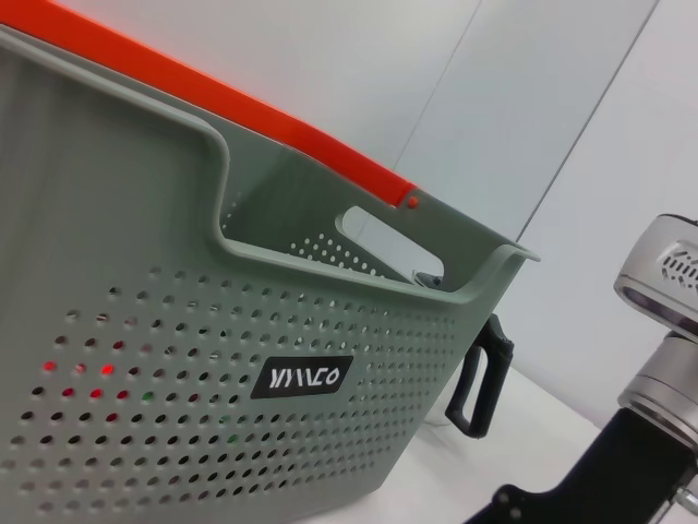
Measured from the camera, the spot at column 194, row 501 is 298 millimeters away.
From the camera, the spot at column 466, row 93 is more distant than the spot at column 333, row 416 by 377 millimeters.
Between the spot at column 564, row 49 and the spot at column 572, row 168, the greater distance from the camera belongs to the spot at column 572, row 168.
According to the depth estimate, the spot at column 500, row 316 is 1014 millimeters from the camera.
